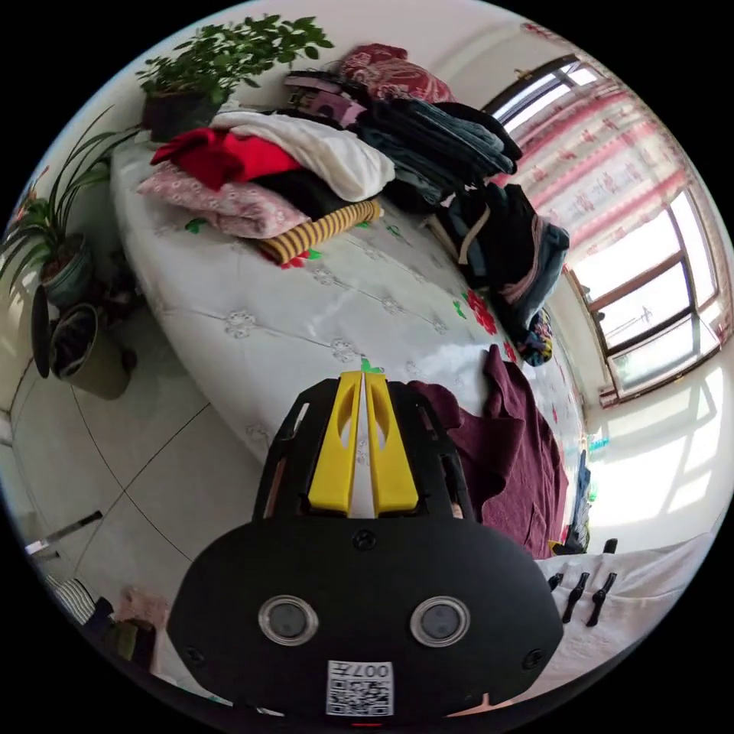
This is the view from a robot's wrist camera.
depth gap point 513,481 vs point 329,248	2.2 inches
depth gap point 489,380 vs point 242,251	9.1 inches
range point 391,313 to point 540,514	28.0 inches
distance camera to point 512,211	16.7 inches
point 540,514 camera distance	17.0 inches
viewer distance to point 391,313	14.3 inches
